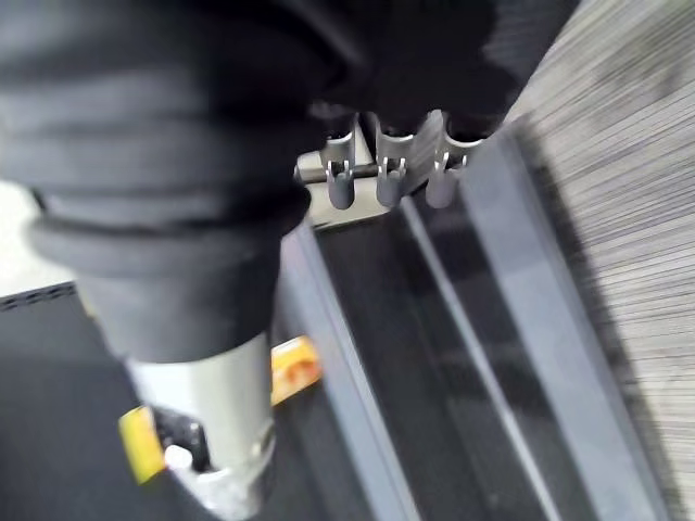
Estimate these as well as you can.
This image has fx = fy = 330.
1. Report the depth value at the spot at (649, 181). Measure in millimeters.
494
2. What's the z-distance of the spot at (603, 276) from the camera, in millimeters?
564
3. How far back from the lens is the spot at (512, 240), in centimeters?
55.6
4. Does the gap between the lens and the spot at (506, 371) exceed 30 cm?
Yep.
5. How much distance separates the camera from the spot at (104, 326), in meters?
0.065
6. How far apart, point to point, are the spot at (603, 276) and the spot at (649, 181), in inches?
6.3
